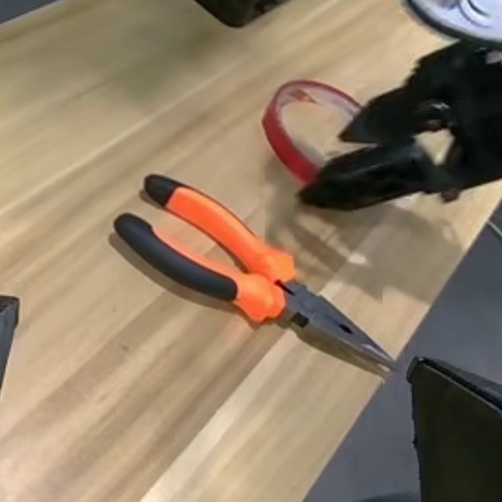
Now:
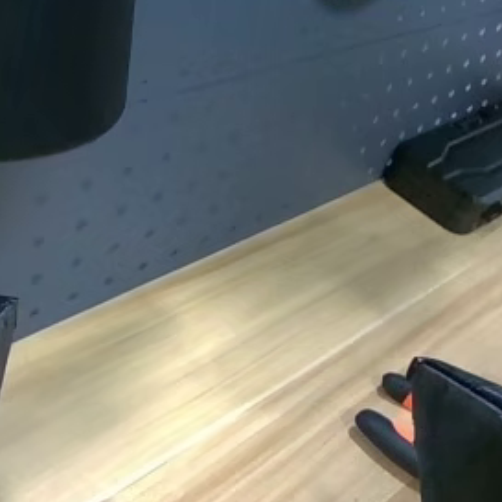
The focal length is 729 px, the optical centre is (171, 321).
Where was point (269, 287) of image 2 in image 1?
[22, 82]
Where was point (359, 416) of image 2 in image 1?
[118, 221]
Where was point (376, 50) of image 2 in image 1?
out of view
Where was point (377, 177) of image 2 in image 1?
out of view
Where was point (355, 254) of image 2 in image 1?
[121, 46]
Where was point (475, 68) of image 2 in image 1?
out of view
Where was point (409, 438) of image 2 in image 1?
[170, 242]
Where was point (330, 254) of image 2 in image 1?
[92, 46]
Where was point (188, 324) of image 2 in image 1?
out of view
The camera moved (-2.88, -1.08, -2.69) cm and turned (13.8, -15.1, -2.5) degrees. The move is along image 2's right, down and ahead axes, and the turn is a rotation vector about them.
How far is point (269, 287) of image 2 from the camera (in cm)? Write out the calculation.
Match in image 1: (22, 82)
Lens distortion: small
With the camera's turn undone = (22, 82) rotated by (-13.8, 15.1, 2.5) degrees = (226, 267)
Parallax in x = 226 − 269 = -43 px
Pixels from centre = 226 − 171 = 55 px
Depth = (focal length × move right − pixels from centre × move ahead) ÷ parallax = (729 × (-2.88) − 55 × (-2.69)) ÷ (-43) = (-2099.52 − (-147.95)) ÷ (-43) = -1951.57 ÷ (-43) = 45.4 cm
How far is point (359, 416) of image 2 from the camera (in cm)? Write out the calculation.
Match in image 1: (118, 221)
Lens distortion: small
With the camera's turn undone = (118, 221) rotated by (-13.8, 15.1, 2.5) degrees = (313, 400)
Parallax in x = 313 − 359 = -46 px
Pixels from centre = 313 − 171 = 142 px
Depth = (focal length × move right − pixels from centre × move ahead) ÷ parallax = (729 × (-2.88) − 142 × (-2.69)) ÷ (-46) = (-2099.52 − (-381.98)) ÷ (-46) = -1717.54 ÷ (-46) = 37.3 cm
